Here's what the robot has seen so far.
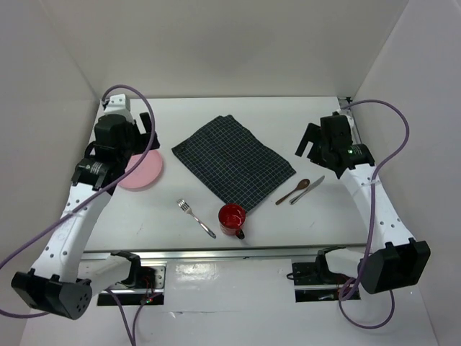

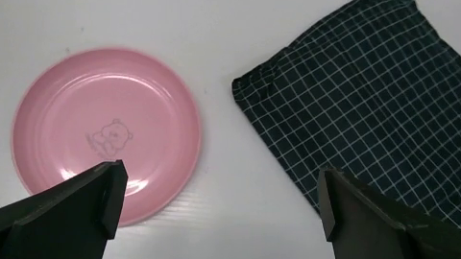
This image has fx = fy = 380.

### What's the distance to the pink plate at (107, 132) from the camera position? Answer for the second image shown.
Roughly 427 millimeters

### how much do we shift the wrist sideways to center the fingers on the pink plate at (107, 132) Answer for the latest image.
Left: 140 millimeters

